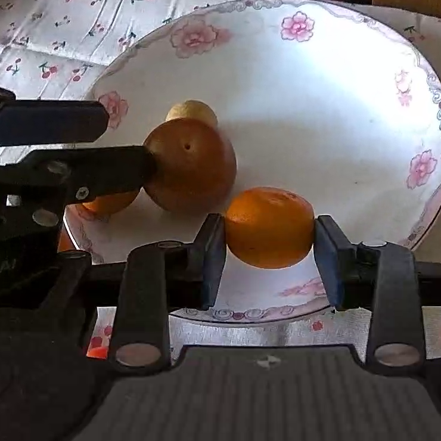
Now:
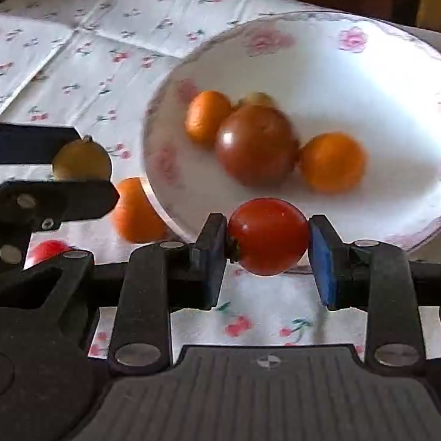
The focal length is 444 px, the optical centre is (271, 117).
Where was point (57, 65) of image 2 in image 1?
out of view
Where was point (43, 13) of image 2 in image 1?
out of view
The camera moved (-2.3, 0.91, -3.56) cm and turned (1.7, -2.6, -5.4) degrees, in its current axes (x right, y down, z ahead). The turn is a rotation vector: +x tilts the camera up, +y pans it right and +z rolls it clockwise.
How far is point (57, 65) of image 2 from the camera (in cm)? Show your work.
Match in image 1: out of view, so can't triangulate
Depth ≈ 32.8 cm
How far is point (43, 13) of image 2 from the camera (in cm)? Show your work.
Match in image 1: out of view, so can't triangulate
Depth ≈ 37.8 cm
